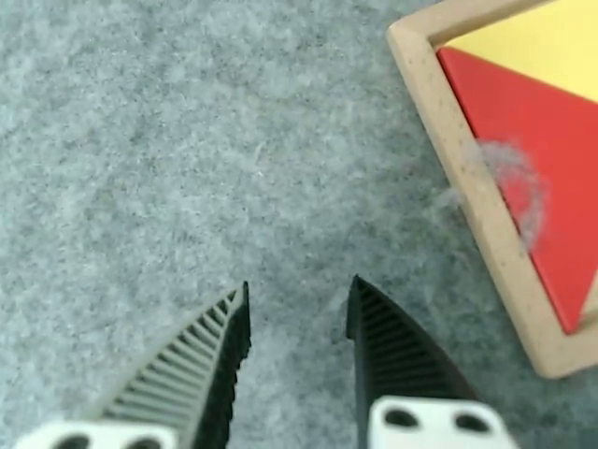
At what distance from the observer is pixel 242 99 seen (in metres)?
0.153

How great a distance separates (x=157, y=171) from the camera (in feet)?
0.505

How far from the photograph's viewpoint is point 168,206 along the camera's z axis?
0.152 metres

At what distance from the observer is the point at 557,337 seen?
124mm

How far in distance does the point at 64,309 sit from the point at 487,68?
0.543ft

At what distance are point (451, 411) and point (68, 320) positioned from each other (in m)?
0.133

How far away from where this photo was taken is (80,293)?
0.500ft

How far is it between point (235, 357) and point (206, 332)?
0.011 metres

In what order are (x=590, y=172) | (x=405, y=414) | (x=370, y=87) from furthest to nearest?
(x=370, y=87), (x=590, y=172), (x=405, y=414)

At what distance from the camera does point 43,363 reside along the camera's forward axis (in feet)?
0.495

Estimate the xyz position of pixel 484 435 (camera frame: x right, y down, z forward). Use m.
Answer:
(0.032, 0.036, 0.072)

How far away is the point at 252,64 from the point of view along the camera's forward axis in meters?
0.154

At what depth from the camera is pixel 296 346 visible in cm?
14.1

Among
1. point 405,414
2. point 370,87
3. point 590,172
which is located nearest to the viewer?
point 405,414

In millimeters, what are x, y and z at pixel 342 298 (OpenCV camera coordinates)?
(15, 25, 141)

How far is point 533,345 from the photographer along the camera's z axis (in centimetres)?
12.4

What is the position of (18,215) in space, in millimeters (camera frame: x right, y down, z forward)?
(-104, -4, 159)

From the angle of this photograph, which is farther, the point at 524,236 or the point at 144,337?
the point at 144,337

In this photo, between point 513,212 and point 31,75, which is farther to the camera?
point 31,75

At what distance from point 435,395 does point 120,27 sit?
16.5cm

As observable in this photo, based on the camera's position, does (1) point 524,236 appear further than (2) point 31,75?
No

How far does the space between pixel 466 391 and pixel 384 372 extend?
0.016m

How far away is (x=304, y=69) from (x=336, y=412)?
11.7 cm
